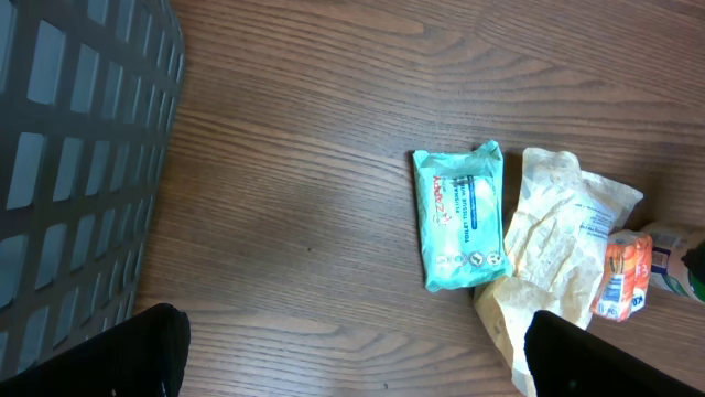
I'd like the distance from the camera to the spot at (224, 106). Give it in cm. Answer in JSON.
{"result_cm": 30}

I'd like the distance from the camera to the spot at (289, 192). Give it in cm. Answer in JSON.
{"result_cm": 32}

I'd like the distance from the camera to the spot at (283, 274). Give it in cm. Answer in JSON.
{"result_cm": 32}

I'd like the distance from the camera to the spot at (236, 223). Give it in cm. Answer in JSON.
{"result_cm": 31}

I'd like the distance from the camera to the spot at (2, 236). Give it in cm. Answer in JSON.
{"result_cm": 12}

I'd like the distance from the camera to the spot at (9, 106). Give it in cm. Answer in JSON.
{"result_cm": 11}

